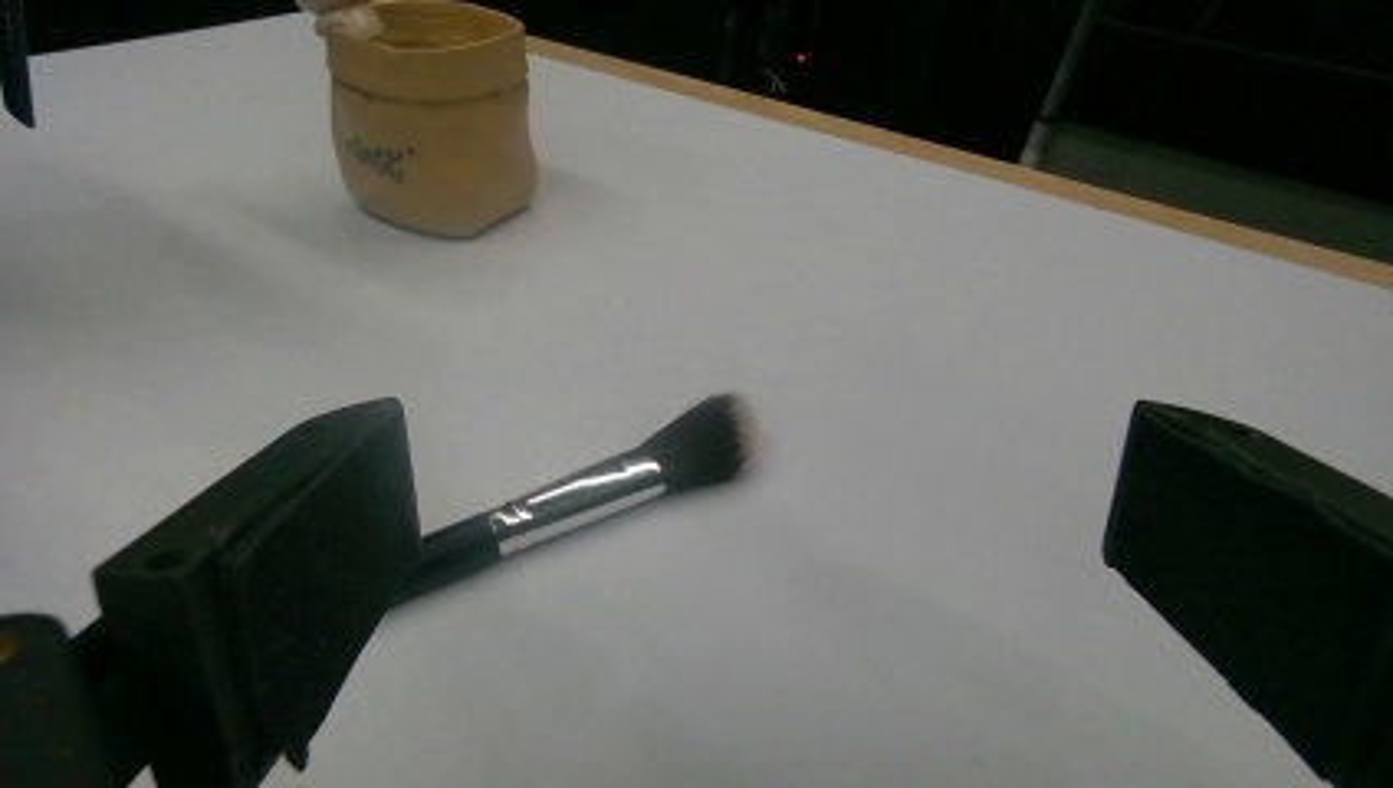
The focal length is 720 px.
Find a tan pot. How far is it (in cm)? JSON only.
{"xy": [432, 139], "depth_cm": 27.4}
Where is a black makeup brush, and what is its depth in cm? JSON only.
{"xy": [694, 454], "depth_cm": 19.4}
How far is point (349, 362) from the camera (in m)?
0.23
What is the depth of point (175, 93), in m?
0.41
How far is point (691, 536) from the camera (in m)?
0.19
